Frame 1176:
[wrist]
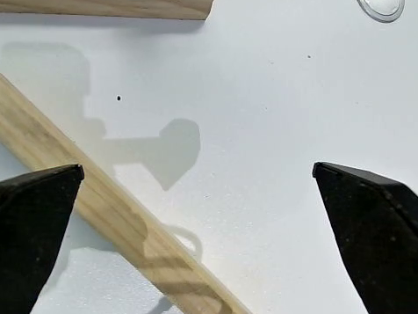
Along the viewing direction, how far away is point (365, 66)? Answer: 235mm.
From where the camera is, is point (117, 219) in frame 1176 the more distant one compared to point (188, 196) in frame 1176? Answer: No.
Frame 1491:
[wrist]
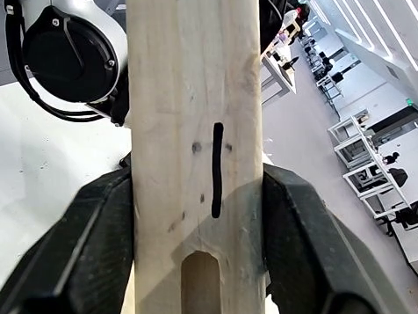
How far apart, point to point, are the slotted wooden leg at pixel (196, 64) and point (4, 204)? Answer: 256mm.
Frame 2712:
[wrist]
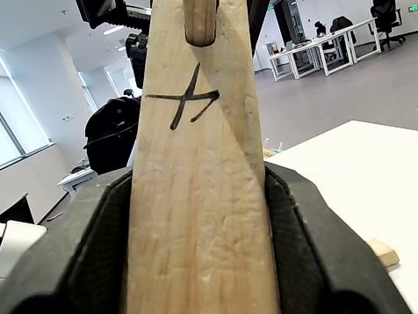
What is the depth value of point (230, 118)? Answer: 86mm.
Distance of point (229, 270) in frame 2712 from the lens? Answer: 70mm.
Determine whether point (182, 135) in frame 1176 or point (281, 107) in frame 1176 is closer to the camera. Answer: Point (182, 135) in frame 1176.
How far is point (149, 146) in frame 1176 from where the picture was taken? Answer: 167mm.
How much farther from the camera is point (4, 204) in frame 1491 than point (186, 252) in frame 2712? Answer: 166mm.
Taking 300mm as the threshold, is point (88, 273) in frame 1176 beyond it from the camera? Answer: No.
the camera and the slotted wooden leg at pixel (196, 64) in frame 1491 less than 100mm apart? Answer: Yes.
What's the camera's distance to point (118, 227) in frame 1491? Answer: 73mm.
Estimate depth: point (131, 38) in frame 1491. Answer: 80mm.
